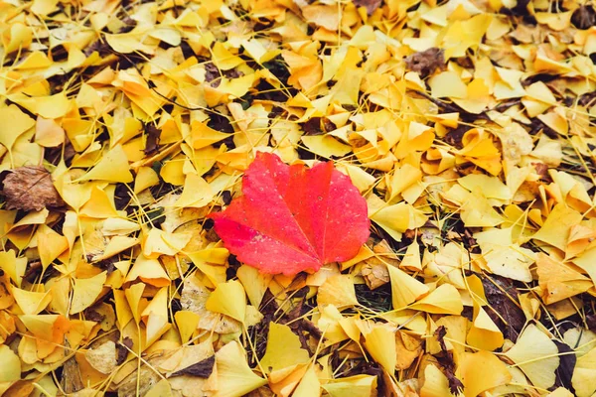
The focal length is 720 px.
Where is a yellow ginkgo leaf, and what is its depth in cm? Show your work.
Position in the image: (535, 356)
Endpoints: (523, 330), (548, 387)
Apparent size = √((548 - 523)² + (387 - 330)²) = 62 px
True size ≈ 5.0 cm
Depth = focal length × true size / apparent size = 720 × 5.0 / 62 = 58.1 cm
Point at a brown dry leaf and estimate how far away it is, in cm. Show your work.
Position in the image: (426, 62)
Endpoints: (406, 66), (444, 58)
Apparent size = √((444 - 406)² + (66 - 58)²) = 39 px
True size ≈ 3.9 cm
Depth = focal length × true size / apparent size = 720 × 3.9 / 39 = 72.0 cm
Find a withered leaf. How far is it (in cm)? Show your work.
Position in the image: (504, 306)
Endpoints: (492, 275), (517, 339)
Apparent size = √((517 - 492)² + (339 - 275)²) = 69 px
True size ≈ 5.7 cm
Depth = focal length × true size / apparent size = 720 × 5.7 / 69 = 59.5 cm
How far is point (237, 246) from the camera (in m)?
0.584
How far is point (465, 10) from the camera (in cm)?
75.7
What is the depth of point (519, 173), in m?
0.649
